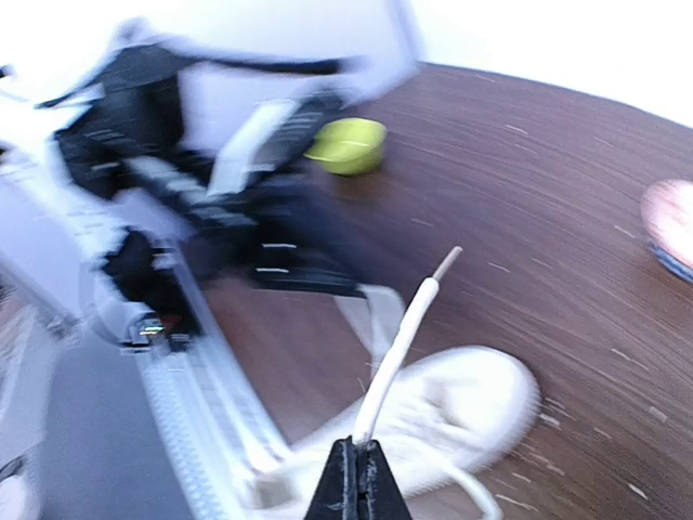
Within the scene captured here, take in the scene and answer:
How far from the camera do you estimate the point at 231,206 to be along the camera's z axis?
197 millimetres

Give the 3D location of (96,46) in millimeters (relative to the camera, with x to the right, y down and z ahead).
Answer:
(-436, -361, 449)

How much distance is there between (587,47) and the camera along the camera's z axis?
472 mm

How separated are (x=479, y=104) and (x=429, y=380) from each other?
1.680 ft

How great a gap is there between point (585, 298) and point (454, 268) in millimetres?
147

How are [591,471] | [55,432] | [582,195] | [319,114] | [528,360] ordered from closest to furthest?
1. [319,114]
2. [591,471]
3. [528,360]
4. [582,195]
5. [55,432]

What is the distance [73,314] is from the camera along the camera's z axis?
1.985ft

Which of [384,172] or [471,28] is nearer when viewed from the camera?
[384,172]

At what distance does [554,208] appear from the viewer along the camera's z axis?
393 millimetres

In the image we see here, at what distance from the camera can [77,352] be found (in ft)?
1.785

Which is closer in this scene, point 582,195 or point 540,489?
point 540,489

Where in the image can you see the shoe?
(466,401)

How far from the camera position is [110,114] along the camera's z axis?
0.638ft

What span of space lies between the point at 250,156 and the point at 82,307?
2.189ft

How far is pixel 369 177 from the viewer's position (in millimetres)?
556

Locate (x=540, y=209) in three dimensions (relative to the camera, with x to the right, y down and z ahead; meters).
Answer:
(0.226, -0.057, 0.398)

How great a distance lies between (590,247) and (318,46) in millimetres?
654

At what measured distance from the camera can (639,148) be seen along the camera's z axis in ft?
1.300
